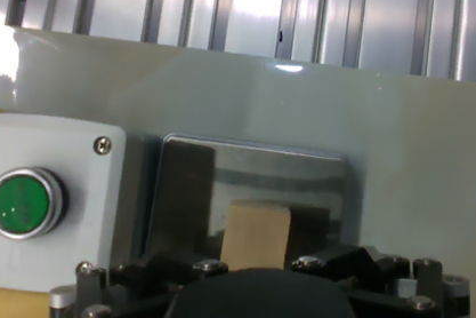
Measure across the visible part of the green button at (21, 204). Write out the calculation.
True size ≈ 2.2 cm
Endpoints: (21, 175), (21, 232)
Size in pixels = 232 − 175 = 57 px
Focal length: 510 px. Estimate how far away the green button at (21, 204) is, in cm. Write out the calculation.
Distance from the camera = focal length × true size / size in pixels = 510 × 2.2 / 57 = 19.7 cm
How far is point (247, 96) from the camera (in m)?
0.297
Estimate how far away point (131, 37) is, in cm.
30.4
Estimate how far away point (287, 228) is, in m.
0.242
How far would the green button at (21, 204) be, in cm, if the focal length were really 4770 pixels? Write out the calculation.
Distance from the camera = focal length × true size / size in pixels = 4770 × 2.2 / 57 = 184.1 cm
